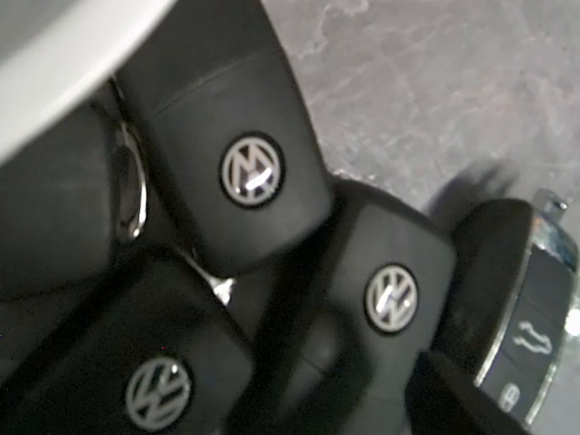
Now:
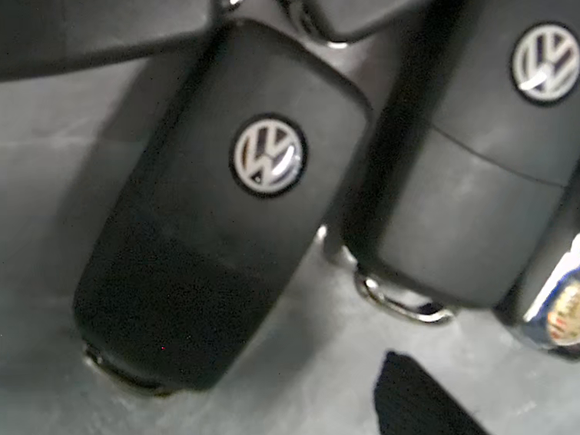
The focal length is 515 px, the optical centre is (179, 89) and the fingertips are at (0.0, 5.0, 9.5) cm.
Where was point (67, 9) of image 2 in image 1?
out of view
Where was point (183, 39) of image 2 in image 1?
[79, 279]
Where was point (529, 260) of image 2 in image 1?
out of view
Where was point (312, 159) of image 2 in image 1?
[198, 395]
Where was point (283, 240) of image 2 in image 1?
out of view
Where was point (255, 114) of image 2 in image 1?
[148, 355]
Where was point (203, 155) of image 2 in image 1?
[95, 396]
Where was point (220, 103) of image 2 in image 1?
[114, 344]
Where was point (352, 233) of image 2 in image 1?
out of view
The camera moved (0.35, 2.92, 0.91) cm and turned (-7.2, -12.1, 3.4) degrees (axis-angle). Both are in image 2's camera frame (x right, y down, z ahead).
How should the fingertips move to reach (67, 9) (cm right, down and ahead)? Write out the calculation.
Same point in image 1: out of view, so can't triangulate
Depth by eye ~ 8.8 cm
Right of the camera = (x - centre x) * depth / focal length = (67 - 179) * 8.8 / 515 = -1.9 cm
Down from the camera = (y - centre y) * depth / focal length = (9 - 89) * 8.8 / 515 = -1.4 cm
Offset = (right, down, depth) - fingertips = (-1.9, -1.4, 8.8) - (0.0, 5.0, 9.5) = (-1.9, -6.4, -0.7) cm
Between the fingers? no
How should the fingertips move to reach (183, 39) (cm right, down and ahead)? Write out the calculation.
Same point in image 1: (79, 279)
Lens distortion: small, but non-square pixels can throw off triangulation
Depth by eye ~ 9.0 cm
Right of the camera = (x - centre x) * depth / focal length = (183 - 179) * 9.0 / 515 = 0.1 cm
Down from the camera = (y - centre y) * depth / focal length = (39 - 89) * 9.0 / 515 = -0.9 cm
Offset = (right, down, depth) - fingertips = (0.1, -0.9, 9.0) - (0.0, 5.0, 9.5) = (0.1, -5.9, -0.5) cm
Between the fingers? no
